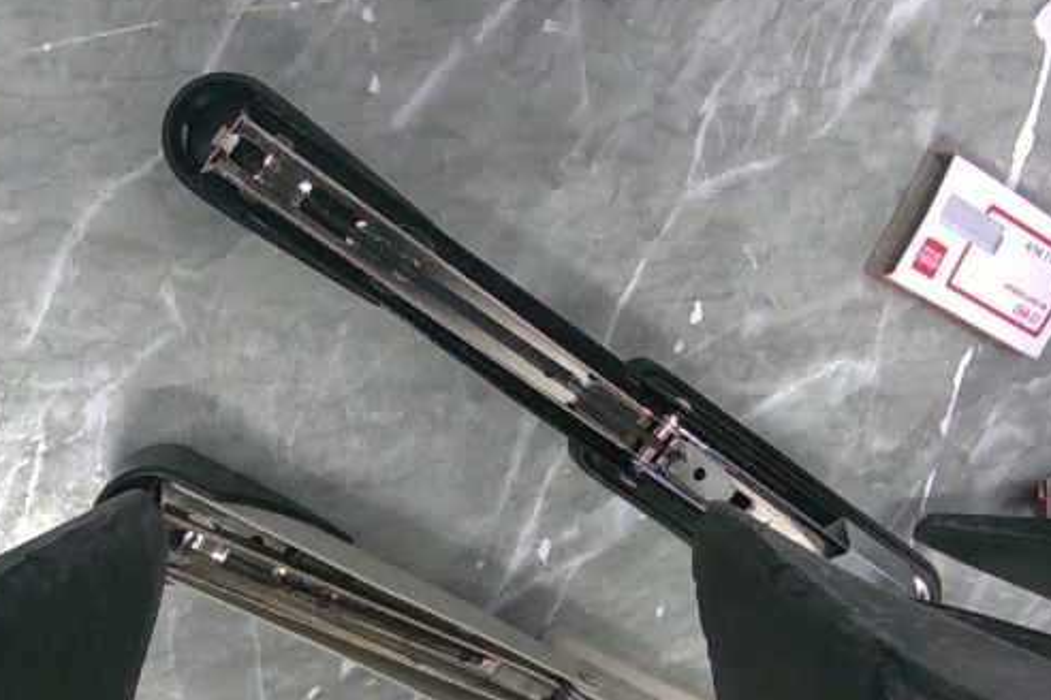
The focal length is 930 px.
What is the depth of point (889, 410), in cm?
29.5
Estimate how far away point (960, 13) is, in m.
0.257
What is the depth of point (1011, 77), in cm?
26.8
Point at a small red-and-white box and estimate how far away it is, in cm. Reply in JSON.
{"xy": [973, 250], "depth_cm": 27.0}
